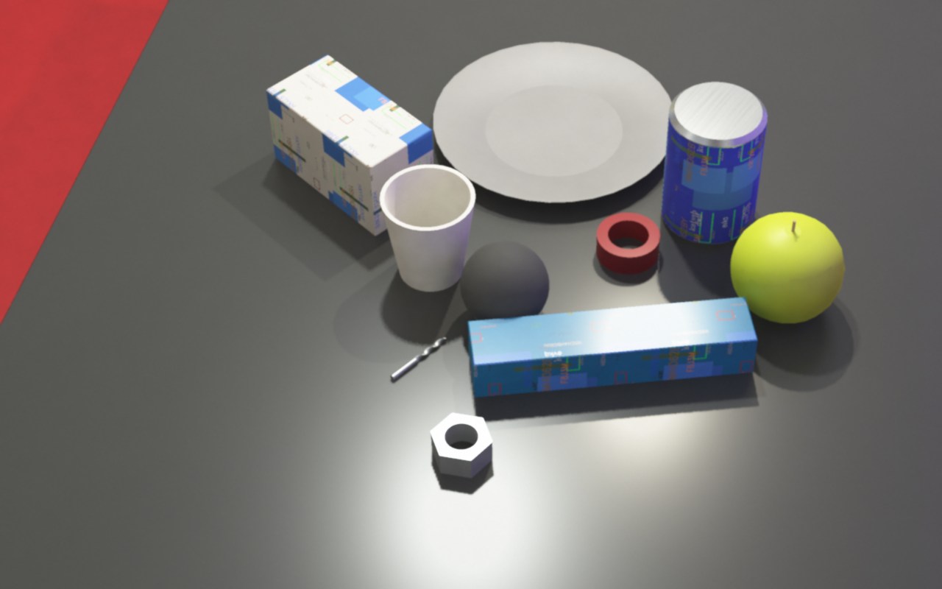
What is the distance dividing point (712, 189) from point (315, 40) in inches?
16.71

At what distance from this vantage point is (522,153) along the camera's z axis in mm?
1472

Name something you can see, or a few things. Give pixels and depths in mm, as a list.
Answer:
- can [713,162]: 1332 mm
- cup [428,207]: 1379 mm

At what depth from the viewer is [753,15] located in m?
1.60

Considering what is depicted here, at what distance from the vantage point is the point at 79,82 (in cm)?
269.5

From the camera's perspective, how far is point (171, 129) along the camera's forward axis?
1508mm

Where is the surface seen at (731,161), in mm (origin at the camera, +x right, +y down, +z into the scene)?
(195, -99, 1332)

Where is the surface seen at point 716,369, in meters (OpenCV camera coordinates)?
(0.179, 0.055, 1.301)

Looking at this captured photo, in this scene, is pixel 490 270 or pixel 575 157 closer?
pixel 490 270

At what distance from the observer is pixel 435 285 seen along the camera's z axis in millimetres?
1365

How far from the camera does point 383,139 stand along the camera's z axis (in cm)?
138.2

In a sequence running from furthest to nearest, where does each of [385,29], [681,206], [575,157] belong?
[385,29], [575,157], [681,206]

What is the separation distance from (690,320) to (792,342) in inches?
3.45

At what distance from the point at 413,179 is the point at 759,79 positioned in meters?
0.35

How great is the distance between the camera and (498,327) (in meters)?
1.29

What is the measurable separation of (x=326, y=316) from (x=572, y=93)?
0.32 meters

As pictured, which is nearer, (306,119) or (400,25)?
(306,119)

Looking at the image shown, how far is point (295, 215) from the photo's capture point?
1.43 m
